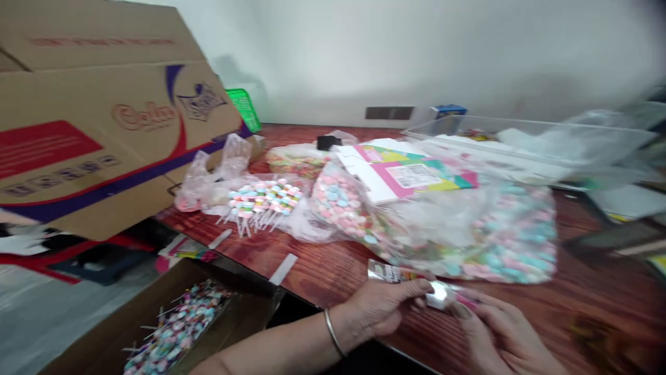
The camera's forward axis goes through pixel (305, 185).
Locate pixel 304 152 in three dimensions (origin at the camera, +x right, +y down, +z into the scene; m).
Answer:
(-0.003, -0.166, 0.614)

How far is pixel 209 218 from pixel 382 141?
0.666m

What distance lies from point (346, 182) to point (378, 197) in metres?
0.103

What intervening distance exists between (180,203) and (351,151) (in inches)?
23.81

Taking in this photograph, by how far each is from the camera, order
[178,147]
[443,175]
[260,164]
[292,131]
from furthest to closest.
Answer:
[292,131] → [260,164] → [178,147] → [443,175]

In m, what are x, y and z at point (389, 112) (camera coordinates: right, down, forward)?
(0.490, -0.572, 0.953)

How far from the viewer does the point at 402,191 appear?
0.377 metres

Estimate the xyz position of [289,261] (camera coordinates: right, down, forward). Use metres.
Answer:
(-0.038, 0.240, 0.391)

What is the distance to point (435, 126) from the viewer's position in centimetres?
74.4

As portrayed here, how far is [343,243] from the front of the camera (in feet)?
1.349

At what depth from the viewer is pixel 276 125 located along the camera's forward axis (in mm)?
1276

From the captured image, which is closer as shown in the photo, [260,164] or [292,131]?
[260,164]

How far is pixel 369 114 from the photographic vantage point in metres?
1.010

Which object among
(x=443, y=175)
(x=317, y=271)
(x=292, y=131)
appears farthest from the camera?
(x=292, y=131)

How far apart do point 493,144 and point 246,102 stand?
1219 millimetres

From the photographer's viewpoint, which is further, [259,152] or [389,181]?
[259,152]

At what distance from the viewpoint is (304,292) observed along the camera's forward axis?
1.094 feet

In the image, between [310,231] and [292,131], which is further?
[292,131]

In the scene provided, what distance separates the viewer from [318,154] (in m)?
0.607

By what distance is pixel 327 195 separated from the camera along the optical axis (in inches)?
16.71

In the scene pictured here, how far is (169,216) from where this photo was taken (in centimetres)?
56.8

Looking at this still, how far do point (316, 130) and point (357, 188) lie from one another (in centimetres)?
97.9

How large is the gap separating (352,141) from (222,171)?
556 millimetres
